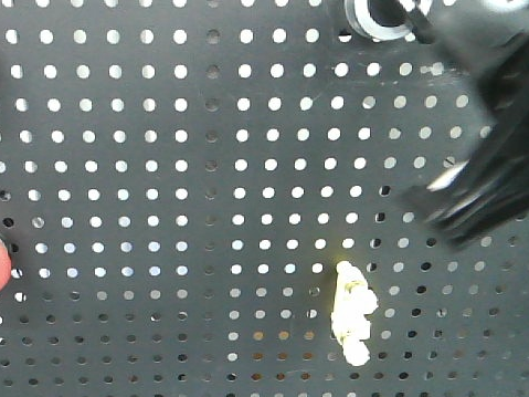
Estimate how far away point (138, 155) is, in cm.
28.4
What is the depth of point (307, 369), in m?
0.349
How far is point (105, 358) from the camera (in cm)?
34.1
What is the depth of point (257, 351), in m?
0.341
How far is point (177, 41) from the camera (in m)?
0.261
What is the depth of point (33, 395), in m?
0.353
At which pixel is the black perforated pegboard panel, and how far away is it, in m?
(83, 278), 0.316 m
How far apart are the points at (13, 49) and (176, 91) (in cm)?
8.0
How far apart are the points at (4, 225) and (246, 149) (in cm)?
13.7
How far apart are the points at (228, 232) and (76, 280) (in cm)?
9.2
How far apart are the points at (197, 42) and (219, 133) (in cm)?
4.5
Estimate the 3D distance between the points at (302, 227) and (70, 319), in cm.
14.6
